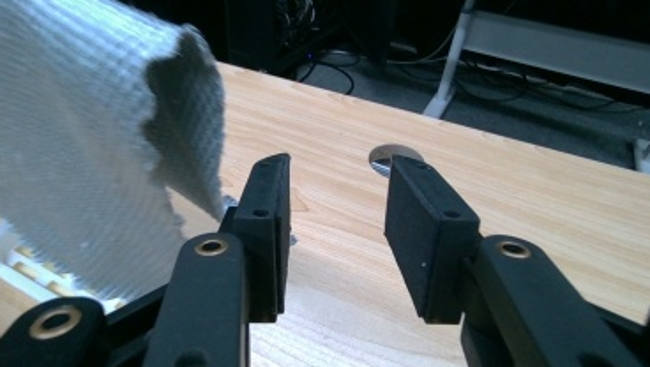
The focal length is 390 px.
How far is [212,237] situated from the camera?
0.072m

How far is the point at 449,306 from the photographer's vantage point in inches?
3.21

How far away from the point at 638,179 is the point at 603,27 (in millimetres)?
1538

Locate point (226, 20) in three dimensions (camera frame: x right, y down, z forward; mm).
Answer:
(-373, -621, 1424)

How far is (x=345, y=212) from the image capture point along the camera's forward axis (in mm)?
298

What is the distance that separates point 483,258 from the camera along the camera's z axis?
7.0 cm

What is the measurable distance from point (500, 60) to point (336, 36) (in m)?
0.781

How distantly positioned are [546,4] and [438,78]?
48.5 centimetres

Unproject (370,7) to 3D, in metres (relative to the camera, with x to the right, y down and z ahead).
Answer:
(0.187, -0.737, 1.595)

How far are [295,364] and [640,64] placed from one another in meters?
1.520

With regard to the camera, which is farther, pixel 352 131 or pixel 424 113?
pixel 424 113

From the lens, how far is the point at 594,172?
0.346 m

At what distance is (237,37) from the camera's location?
58.05 inches

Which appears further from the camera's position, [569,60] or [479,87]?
[479,87]

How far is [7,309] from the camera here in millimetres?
226

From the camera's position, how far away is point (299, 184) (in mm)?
318

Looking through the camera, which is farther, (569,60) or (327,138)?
(569,60)
